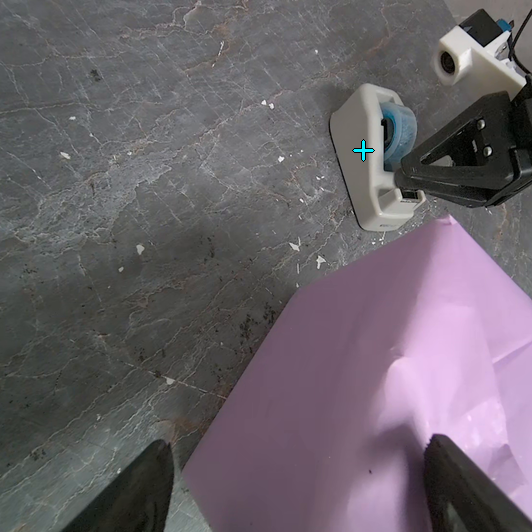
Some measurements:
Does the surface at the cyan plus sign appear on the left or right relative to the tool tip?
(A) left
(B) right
B
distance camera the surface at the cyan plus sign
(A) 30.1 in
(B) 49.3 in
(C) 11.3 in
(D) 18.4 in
C
